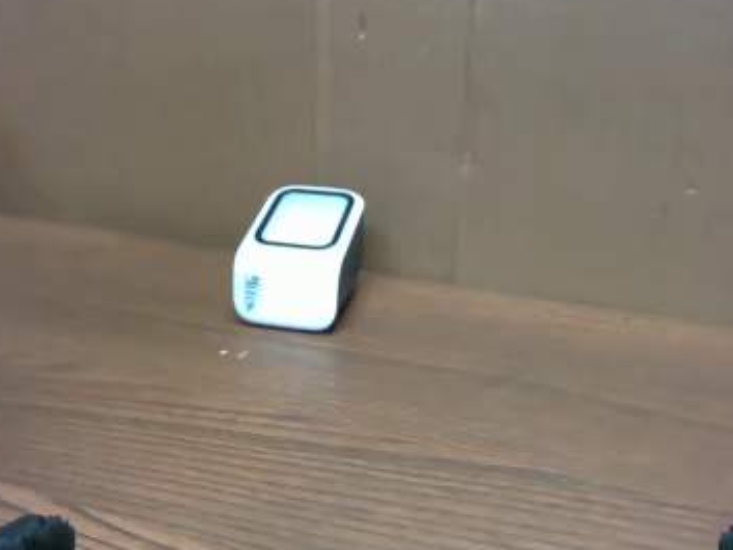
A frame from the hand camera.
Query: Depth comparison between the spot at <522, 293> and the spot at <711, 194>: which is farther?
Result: The spot at <522, 293>
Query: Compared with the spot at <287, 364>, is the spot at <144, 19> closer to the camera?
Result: No
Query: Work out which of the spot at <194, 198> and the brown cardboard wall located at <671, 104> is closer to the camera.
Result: The brown cardboard wall located at <671, 104>
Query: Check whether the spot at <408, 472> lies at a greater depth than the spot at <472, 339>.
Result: No
